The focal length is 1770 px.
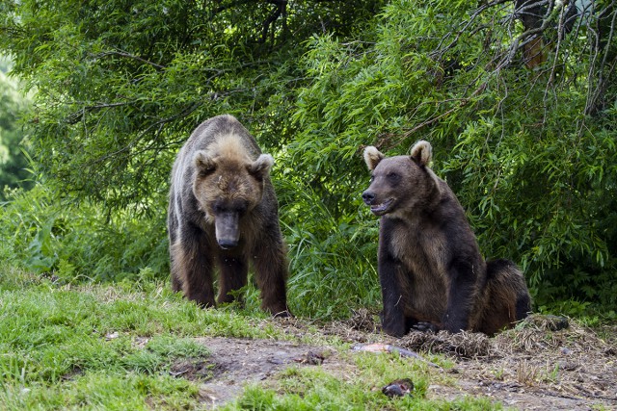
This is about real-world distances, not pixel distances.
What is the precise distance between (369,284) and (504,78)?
3122 mm

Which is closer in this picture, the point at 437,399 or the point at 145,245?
the point at 437,399

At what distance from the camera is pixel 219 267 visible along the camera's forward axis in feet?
53.7

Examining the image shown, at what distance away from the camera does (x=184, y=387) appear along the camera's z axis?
9.34m

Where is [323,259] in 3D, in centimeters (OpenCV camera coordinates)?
(15, 55, 1814)

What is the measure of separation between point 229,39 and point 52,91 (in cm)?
236

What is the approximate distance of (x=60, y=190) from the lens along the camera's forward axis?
902 inches

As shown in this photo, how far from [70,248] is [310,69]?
6538mm

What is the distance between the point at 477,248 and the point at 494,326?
0.95m

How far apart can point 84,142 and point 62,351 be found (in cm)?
1209

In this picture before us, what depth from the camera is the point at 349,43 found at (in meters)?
18.0

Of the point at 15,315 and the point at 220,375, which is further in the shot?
the point at 15,315

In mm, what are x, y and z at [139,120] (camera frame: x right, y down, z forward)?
(-2186, -1096, 22812)

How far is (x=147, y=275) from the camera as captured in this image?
67.2 ft

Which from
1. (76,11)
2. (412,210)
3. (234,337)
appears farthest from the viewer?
(76,11)

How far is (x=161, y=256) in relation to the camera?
2227cm

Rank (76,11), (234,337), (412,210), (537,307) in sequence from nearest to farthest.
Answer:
1. (234,337)
2. (412,210)
3. (537,307)
4. (76,11)

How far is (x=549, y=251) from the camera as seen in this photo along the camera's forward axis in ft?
51.4

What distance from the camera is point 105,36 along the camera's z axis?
21.9 m

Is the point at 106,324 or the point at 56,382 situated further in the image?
the point at 106,324

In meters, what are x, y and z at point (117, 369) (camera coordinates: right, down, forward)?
(-1.10, 0.94, 10.15)

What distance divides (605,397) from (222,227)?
184 inches

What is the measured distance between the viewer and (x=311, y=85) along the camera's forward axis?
20.5m
